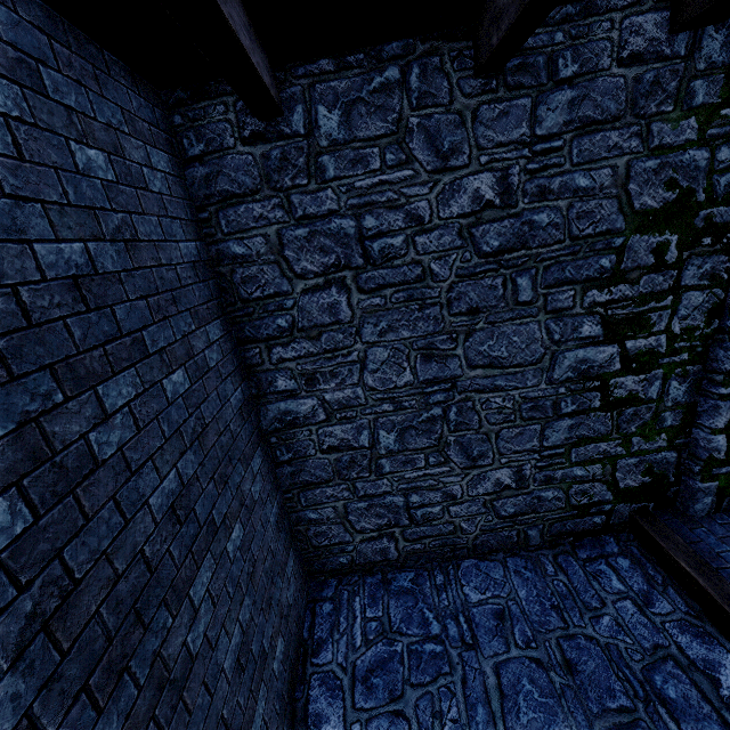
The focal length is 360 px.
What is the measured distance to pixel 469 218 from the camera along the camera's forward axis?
3.71 metres

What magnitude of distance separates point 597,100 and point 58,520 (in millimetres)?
5051

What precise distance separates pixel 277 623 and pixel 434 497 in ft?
7.46

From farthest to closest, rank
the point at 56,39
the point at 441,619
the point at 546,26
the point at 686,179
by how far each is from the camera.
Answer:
1. the point at 441,619
2. the point at 686,179
3. the point at 546,26
4. the point at 56,39

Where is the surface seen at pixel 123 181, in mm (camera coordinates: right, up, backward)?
(-1673, 1270, -2531)

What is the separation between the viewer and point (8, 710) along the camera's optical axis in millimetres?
1304

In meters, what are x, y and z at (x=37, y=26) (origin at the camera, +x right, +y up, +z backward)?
(-1.80, 1.86, -2.00)

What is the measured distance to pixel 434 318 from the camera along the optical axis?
13.2ft

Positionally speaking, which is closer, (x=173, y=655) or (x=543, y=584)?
(x=173, y=655)

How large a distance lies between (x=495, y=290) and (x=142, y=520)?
3.69m

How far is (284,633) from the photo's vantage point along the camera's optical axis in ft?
12.9

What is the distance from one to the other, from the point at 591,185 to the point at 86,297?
4355mm

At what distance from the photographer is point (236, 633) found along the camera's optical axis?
9.68ft

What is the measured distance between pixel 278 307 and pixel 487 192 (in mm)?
2438

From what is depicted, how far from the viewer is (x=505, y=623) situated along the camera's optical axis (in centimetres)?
421

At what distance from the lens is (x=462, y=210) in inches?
145

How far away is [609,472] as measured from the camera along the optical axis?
15.5 ft

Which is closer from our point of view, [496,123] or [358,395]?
[496,123]

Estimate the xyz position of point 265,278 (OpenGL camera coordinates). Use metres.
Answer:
(-1.05, 0.91, -3.86)

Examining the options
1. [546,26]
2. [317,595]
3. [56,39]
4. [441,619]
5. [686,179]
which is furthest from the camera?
[317,595]

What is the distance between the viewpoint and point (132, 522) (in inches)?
80.7

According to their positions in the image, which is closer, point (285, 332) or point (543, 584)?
point (285, 332)

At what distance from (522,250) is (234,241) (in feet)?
9.81
